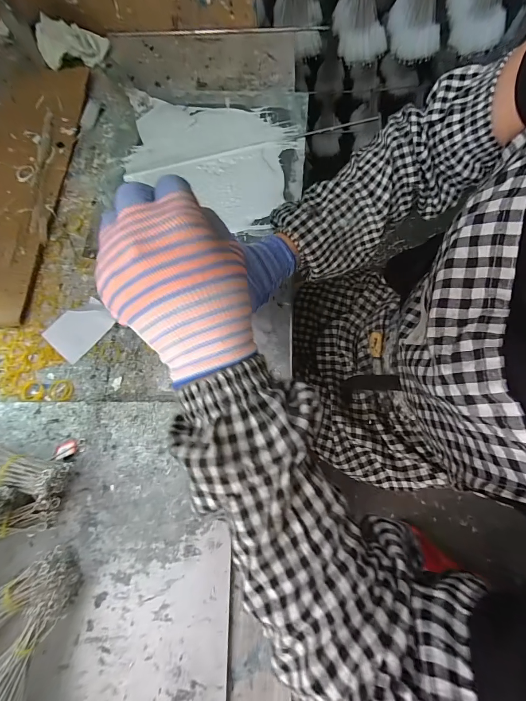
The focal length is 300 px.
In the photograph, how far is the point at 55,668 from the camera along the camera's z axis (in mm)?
369

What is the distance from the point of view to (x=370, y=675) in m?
0.157

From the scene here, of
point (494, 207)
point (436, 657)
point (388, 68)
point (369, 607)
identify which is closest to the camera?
point (436, 657)

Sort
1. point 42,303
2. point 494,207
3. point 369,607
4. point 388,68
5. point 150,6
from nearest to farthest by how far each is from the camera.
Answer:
point 369,607 < point 494,207 < point 42,303 < point 150,6 < point 388,68

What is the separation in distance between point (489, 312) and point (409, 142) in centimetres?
21.7

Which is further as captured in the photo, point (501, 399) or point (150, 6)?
point (150, 6)

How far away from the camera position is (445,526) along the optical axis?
36.00 inches

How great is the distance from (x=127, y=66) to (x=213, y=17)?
0.189 meters

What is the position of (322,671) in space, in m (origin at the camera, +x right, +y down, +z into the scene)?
(0.031, 0.162, 0.162)

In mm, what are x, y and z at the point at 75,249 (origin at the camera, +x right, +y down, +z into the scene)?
(-295, -162, 490)

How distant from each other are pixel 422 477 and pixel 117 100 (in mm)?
805

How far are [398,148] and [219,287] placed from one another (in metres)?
0.268

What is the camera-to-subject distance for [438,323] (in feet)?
0.771

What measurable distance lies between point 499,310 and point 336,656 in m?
0.233

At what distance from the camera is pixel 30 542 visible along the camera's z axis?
1.320 feet

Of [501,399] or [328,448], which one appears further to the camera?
[328,448]

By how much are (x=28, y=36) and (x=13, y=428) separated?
25.35 inches

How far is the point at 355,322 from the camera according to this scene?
0.503 m

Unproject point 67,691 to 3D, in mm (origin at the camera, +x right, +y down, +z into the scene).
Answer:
(-210, 370, 365)

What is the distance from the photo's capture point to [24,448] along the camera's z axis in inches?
16.69

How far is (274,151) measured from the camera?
19.65 inches

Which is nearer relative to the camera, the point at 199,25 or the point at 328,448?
the point at 328,448

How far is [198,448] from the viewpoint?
17.8 centimetres
